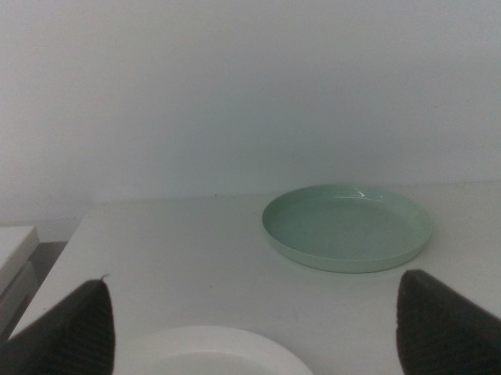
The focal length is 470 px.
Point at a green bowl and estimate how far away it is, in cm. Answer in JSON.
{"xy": [347, 226], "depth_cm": 55.1}
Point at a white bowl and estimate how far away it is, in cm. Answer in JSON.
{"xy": [209, 357], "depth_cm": 36.3}
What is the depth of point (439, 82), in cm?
59.7
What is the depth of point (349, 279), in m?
0.46
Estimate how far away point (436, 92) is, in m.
0.60
